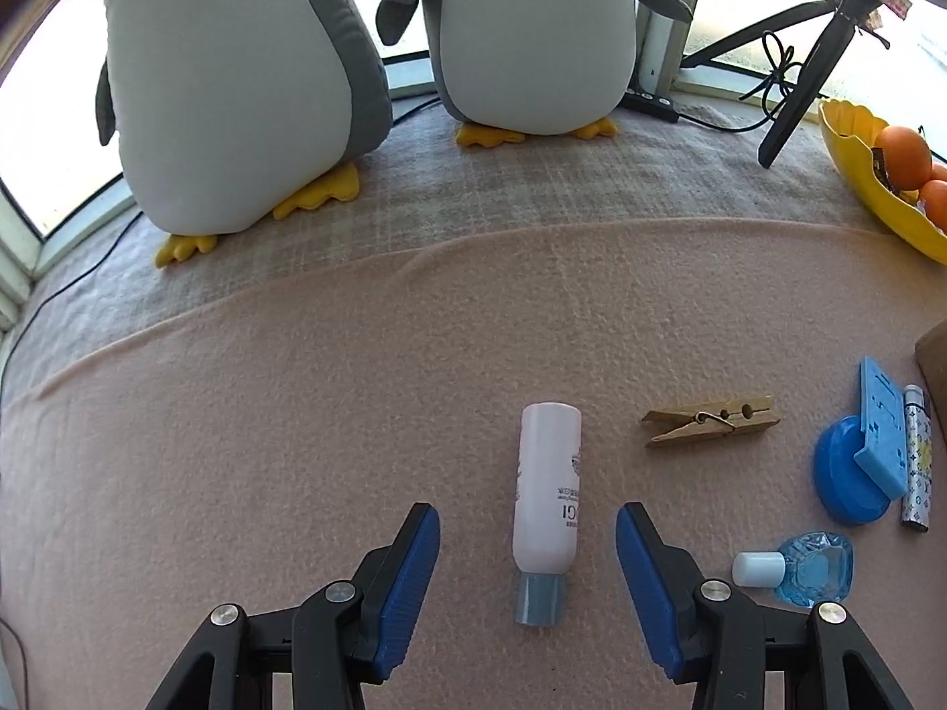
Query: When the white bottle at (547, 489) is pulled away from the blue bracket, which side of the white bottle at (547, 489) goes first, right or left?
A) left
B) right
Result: A
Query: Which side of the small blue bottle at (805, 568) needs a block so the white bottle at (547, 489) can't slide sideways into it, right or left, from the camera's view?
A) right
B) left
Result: B
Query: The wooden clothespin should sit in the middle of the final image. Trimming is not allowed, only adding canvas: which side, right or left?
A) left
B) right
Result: B
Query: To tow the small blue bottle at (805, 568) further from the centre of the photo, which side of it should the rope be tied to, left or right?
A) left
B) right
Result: B
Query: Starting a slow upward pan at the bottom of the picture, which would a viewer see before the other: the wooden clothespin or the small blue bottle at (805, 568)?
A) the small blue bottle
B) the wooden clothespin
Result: A
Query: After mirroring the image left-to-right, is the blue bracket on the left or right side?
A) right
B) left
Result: B
